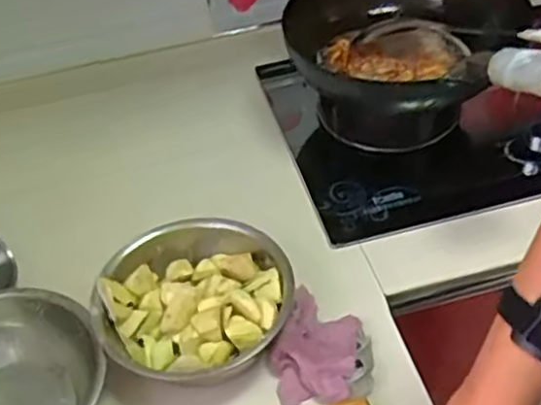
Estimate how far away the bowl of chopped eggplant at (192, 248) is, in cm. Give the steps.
Endpoints: (90, 300), (294, 300)
Real span ~ 22.7 cm
Apparent span = 294 - 90 = 204 px
Focal length ~ 660 px
Distance from the camera = focal length * real span / apparent span = 660 * 22.7 / 204 = 73.4 cm
